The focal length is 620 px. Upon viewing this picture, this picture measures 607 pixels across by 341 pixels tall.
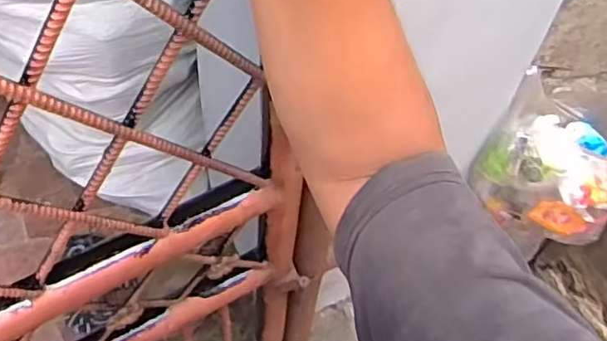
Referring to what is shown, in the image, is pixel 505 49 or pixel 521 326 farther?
pixel 505 49

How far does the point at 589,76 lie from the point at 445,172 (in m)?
0.78

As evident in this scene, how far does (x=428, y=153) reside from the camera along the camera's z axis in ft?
1.11

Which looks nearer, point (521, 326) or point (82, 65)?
point (521, 326)

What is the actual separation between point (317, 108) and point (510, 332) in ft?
0.44

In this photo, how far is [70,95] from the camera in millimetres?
1045

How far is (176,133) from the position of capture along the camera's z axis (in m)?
1.22

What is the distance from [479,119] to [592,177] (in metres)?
0.20

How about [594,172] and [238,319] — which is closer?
[594,172]

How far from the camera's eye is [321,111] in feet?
1.01

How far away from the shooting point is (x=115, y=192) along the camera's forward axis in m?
1.31

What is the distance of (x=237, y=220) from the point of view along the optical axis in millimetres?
632

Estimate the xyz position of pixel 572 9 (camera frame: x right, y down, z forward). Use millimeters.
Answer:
(386, -232, 902)

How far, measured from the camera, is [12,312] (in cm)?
55.4

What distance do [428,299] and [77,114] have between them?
10.24 inches

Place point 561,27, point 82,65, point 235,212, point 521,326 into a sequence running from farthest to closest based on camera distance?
point 82,65 > point 561,27 > point 235,212 > point 521,326

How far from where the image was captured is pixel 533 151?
1.01 m

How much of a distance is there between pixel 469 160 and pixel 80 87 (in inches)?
26.36

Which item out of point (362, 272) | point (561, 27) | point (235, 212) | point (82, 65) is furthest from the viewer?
point (82, 65)

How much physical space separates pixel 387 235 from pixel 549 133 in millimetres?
787

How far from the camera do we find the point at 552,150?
3.339ft

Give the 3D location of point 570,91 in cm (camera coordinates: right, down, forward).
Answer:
(42.8, -12.8, 101.9)

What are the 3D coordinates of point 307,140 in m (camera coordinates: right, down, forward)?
(0.002, -0.016, 0.334)
